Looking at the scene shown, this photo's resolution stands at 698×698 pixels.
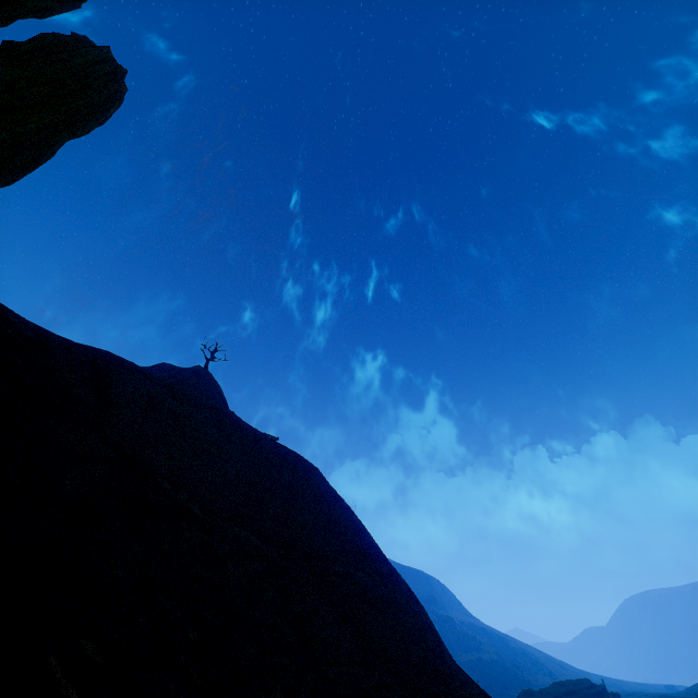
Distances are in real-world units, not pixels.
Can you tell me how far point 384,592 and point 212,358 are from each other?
25382mm

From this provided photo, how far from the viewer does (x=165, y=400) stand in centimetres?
1383

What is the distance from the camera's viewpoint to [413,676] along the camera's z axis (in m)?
11.0

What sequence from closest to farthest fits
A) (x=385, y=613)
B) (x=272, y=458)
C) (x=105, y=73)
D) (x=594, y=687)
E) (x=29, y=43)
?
(x=29, y=43), (x=105, y=73), (x=385, y=613), (x=272, y=458), (x=594, y=687)

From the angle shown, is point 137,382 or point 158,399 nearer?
point 137,382

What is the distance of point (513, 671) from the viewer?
79.4 m

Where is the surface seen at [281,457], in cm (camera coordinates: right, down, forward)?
(-381, 617, 1983)

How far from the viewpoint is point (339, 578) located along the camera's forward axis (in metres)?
13.2

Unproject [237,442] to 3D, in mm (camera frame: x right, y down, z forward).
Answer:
(-5630, 4697, 17578)

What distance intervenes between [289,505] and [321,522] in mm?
1772

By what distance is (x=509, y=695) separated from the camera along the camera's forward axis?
71625 mm

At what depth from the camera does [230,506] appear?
14.3 meters

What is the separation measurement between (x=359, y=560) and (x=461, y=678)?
17.9 ft

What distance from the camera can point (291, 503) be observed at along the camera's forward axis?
1727 centimetres

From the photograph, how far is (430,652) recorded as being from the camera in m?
12.7

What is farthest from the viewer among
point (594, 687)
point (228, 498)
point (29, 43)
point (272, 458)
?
point (594, 687)

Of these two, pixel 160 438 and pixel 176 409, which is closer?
pixel 160 438

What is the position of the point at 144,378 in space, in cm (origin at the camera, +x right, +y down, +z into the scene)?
(-788, 116, 1345)

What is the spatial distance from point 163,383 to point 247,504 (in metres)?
6.57

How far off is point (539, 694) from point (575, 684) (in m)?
5.36

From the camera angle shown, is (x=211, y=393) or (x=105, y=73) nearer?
(x=105, y=73)

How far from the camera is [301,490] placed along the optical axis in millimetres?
18266

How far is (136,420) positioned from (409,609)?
42.4 ft
